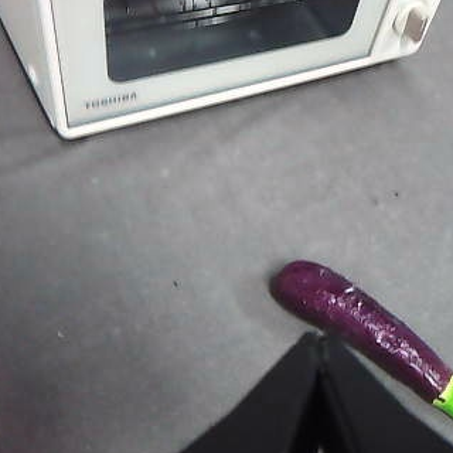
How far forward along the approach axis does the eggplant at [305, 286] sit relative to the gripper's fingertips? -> 0.316 metres
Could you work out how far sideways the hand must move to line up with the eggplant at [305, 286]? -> left by 0.010 metres
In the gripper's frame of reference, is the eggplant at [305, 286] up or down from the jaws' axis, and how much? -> down by 0.135 metres
